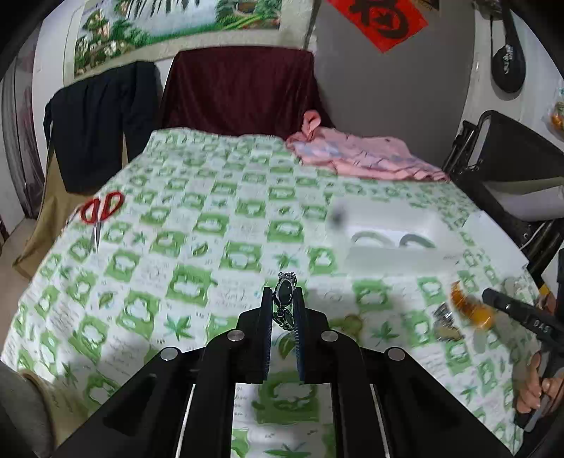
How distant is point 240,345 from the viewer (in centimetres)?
6.7

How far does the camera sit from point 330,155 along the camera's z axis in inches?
18.93

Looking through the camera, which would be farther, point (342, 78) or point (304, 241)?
point (342, 78)

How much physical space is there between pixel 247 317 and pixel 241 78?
625 millimetres

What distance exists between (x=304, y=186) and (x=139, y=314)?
1.052 ft

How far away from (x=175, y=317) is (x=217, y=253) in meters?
0.088

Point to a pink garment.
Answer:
(362, 158)

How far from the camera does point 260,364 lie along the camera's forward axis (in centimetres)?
6.0

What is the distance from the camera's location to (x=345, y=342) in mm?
66

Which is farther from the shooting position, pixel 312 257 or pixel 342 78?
pixel 342 78

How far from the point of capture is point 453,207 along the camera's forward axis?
42.6 centimetres

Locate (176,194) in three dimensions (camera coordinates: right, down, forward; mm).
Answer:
(-173, -74, 317)

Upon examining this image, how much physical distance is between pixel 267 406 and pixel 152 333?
11.4 centimetres

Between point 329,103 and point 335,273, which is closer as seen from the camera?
point 335,273

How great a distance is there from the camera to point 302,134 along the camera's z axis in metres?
0.556

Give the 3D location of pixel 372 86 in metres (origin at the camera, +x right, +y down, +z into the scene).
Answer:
(0.345, -0.598, 0.634)

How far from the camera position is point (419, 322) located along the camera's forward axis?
19.0cm

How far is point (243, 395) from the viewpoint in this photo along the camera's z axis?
12.9 cm
